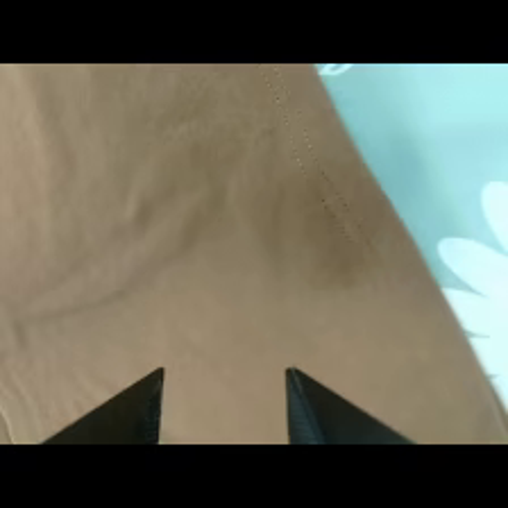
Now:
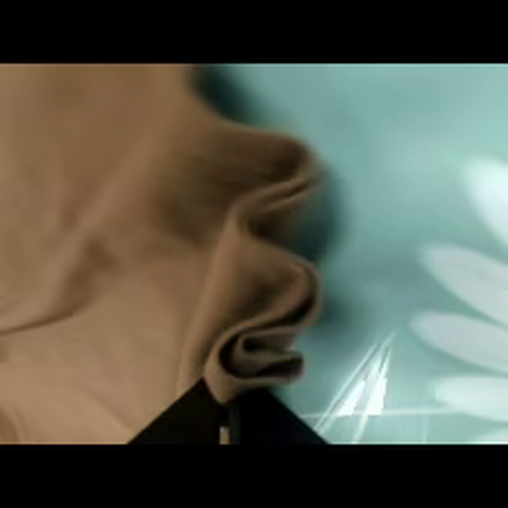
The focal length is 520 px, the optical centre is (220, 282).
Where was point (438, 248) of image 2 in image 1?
[448, 239]
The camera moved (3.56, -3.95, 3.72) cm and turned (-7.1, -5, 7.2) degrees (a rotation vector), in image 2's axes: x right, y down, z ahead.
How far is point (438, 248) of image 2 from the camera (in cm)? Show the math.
Same point in image 1: (448, 239)
Lens distortion: small
With the camera's turn undone = (448, 239) rotated by (7.1, 5, -7.2) degrees = (498, 136)
Shift in y = 136 − 248 = -112 px
Pixels from centre = 136 − 282 = -146 px
Depth = (focal length × move down − pixels from centre × move ahead) ÷ shift = (520 × (-3.95) − (-146) × 3.72) ÷ (-112) = (-2054 − (-543.12)) ÷ (-112) = -1510.88 ÷ (-112) = 13.5 cm
